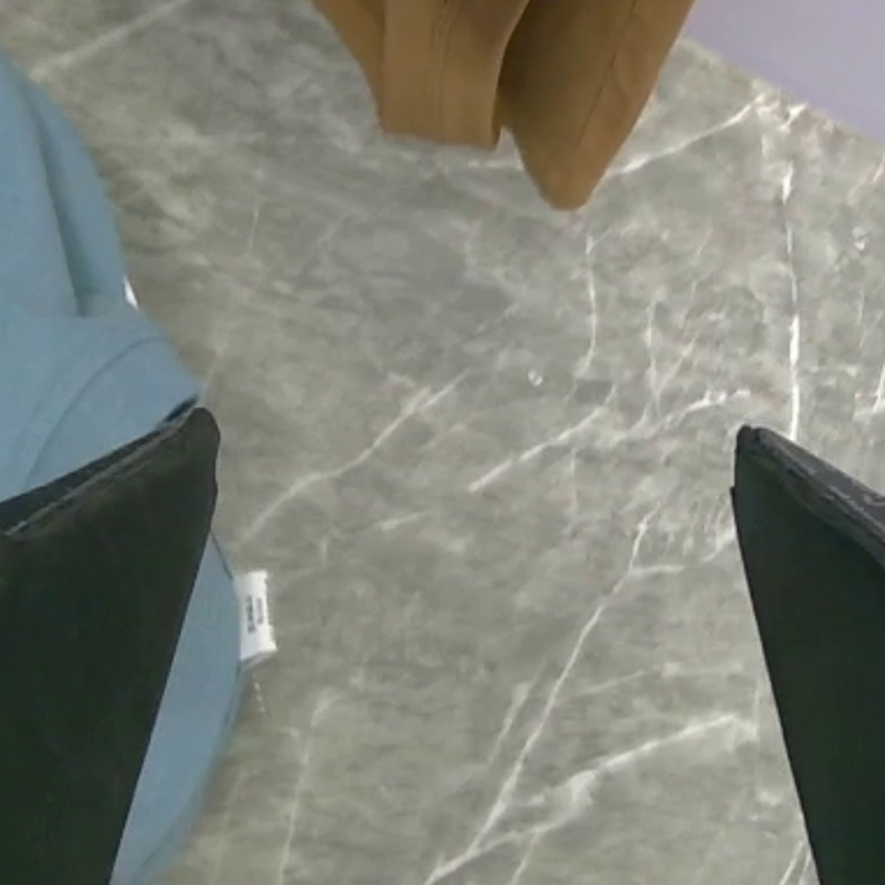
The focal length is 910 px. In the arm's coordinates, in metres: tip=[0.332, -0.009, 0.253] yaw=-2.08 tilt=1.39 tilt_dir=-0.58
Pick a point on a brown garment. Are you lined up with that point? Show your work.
Brown garment: at (473, 45)
Where the gripper would land if lowered straight down: (259, 652)
Offset right in the image ~ 0.023 m
Offset up in the image ~ 0.177 m
Image right, in the arm's axes = (cos(yaw), sin(yaw)) = (cos(-2.08), sin(-2.08)) = (-0.487, -0.873)
Image up, in the arm's axes = (-sin(yaw), cos(yaw)) = (0.873, -0.487)
Move = offset right * image right + offset up * image up = 0.023 * (-0.487, -0.873) + 0.177 * (0.873, -0.487) = (0.143, -0.106) m
Goal = tip + move = (0.332, -0.009) + (0.143, -0.106) = (0.475, -0.115) m
Distance to move = sqrt(0.143**2 + (-0.106)**2) = 0.178 m
Lined up (within 0.02 m)? 0.178 >= 0.02, so no
